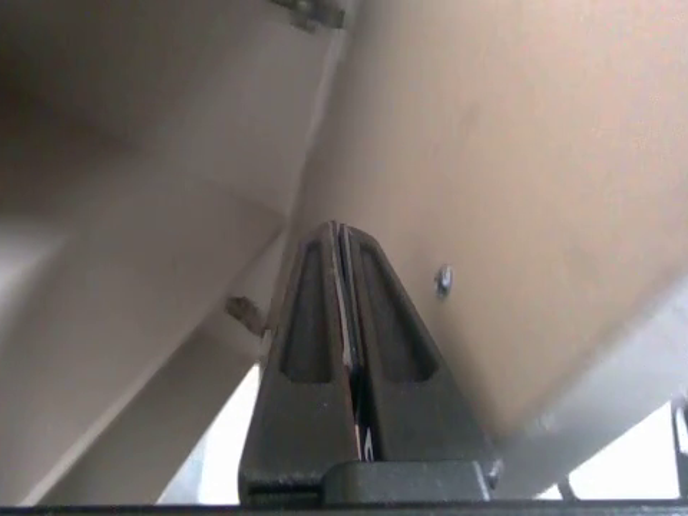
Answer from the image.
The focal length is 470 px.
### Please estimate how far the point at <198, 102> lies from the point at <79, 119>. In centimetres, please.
14.9 cm

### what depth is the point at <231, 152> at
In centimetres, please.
46.4 cm

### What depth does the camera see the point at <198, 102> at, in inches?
17.4 in

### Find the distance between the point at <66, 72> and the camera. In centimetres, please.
45.4 cm

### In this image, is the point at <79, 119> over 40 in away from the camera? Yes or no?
No

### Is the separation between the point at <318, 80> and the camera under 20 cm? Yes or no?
No

